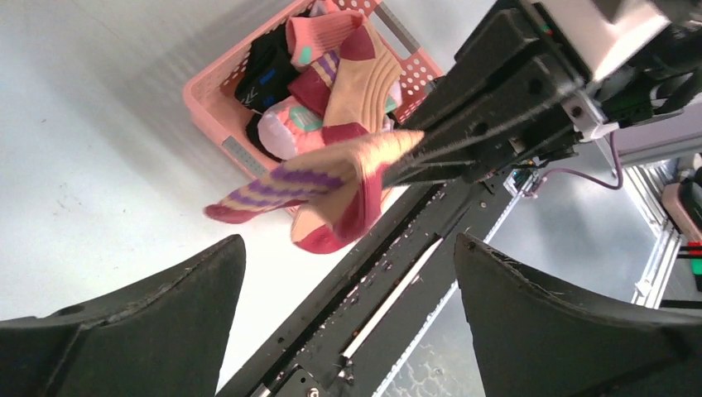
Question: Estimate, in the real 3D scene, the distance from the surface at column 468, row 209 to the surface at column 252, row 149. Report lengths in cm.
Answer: My estimate is 35.9 centimeters.

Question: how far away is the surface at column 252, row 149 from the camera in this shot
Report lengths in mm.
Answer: Maybe 444 millimeters.

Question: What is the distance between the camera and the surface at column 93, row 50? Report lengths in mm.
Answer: It's about 392 millimeters away.

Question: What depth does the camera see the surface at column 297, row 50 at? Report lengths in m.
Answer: I'd estimate 0.429 meters.

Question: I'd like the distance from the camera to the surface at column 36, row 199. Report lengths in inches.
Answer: The camera is 13.7 inches from the surface at column 36, row 199.

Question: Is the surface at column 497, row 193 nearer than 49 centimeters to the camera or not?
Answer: no

